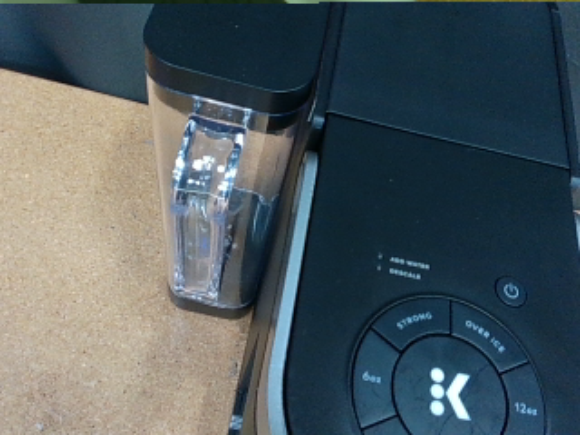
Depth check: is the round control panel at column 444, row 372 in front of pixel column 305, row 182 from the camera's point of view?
Yes.
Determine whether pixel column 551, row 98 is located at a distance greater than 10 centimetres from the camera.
Yes.
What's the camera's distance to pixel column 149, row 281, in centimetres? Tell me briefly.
Pixel column 149, row 281 lies at roughly 50.1 centimetres from the camera.
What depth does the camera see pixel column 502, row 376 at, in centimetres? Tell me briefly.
In this image, the depth of pixel column 502, row 376 is roughly 18.8 centimetres.
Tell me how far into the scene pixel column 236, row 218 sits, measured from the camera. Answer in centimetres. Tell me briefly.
Seen from the camera, pixel column 236, row 218 lies at a depth of 33.1 centimetres.
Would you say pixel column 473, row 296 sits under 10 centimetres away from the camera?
No.
